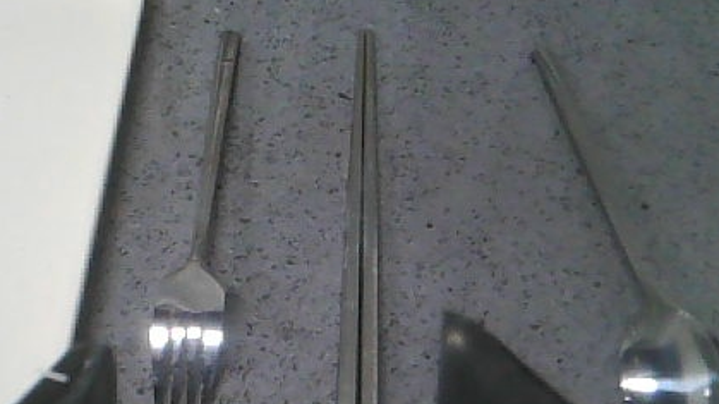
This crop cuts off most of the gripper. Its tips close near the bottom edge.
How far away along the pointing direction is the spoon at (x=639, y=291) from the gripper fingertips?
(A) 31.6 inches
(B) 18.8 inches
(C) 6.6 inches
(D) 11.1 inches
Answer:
(C)
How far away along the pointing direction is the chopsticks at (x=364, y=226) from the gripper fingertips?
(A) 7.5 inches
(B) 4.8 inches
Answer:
(A)
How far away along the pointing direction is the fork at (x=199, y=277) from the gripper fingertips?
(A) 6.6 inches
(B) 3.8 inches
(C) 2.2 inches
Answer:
(A)
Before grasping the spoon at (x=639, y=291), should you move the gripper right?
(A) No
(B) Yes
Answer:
(B)
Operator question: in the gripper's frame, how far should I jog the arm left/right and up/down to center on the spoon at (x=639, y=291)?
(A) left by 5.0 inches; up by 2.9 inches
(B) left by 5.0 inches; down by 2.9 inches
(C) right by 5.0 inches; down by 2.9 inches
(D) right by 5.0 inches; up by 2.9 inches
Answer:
(C)
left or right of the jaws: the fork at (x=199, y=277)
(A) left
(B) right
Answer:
(A)
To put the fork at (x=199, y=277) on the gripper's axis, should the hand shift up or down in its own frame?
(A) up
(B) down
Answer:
(B)
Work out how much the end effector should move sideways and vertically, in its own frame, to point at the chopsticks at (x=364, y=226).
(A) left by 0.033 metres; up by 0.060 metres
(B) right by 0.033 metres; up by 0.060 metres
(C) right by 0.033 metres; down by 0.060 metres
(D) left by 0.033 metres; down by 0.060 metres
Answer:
(C)
